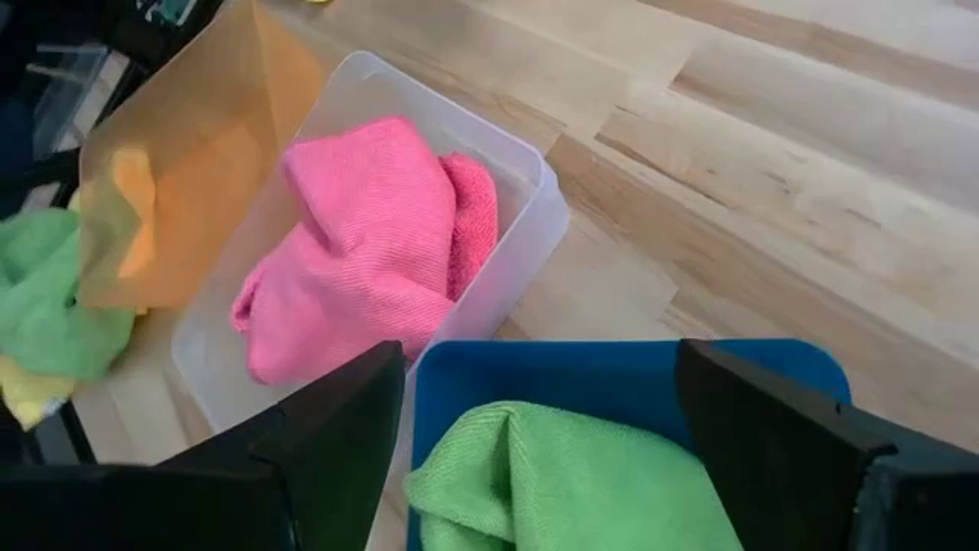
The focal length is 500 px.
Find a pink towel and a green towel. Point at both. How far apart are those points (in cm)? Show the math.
Pink towel: pixel (358, 283), depth: about 26.1 cm
Green towel: pixel (63, 337), depth: about 47.1 cm
Difference in the image plane: about 34.8 cm
Depth difference = 47.1 - 26.1 = 21.0 cm
Total distance = sqrt(difference in the image plane^2 + depth difference^2) = sqrt(34.8^2 + 21.0^2) = 40.6 cm
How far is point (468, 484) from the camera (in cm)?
20.7
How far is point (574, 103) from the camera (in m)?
0.325
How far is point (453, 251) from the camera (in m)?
0.306
